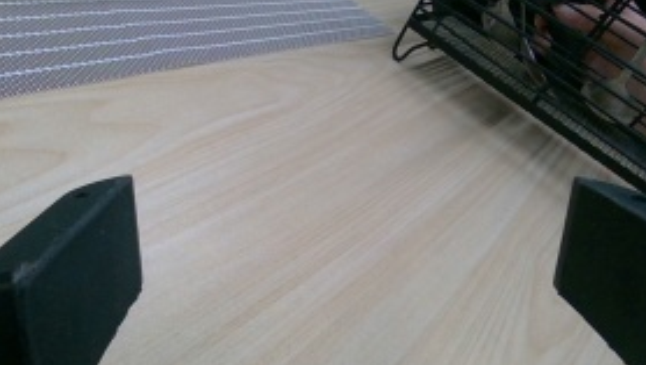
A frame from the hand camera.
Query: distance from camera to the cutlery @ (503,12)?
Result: approximately 14.2 in
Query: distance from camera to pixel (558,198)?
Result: approximately 12.0 in
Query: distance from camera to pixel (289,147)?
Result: approximately 9.2 in
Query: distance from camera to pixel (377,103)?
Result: approximately 11.8 in
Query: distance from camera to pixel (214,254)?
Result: approximately 6.7 in
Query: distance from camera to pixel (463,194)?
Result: approximately 10.5 in
